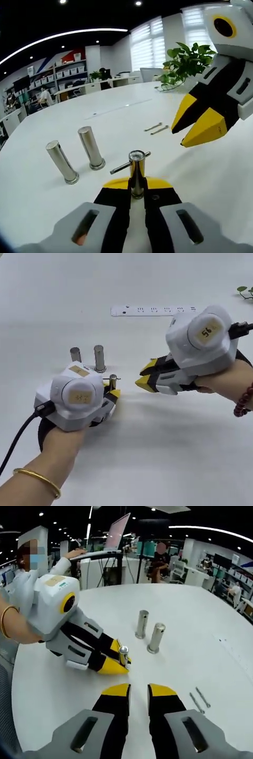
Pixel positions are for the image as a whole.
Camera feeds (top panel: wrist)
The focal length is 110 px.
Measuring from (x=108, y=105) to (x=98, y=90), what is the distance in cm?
245.6

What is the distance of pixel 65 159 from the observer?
12.7cm

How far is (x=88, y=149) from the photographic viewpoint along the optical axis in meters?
0.145

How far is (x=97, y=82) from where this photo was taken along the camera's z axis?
2.619 metres

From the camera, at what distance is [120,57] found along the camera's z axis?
14.640 feet

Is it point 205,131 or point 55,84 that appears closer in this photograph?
point 205,131

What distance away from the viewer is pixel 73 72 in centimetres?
408.4

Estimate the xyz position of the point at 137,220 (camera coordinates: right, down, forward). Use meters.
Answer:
(0.009, 0.098, 0.085)

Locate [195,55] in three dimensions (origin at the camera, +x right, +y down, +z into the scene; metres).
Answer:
(0.446, -0.477, 0.522)

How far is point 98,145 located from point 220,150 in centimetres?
24.1

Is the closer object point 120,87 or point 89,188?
point 89,188

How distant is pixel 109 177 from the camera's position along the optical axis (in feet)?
0.475

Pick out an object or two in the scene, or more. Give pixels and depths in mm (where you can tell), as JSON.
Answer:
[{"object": "table", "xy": [238, 178]}, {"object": "held pin", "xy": [137, 164], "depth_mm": 87}, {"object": "cotter pin", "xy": [122, 168]}]

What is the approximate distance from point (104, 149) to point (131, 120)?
133mm

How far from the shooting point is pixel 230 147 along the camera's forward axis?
14.5 centimetres

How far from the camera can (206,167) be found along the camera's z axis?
12.8cm

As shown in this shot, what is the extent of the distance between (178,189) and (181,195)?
0.011m

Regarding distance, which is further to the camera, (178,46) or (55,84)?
(55,84)
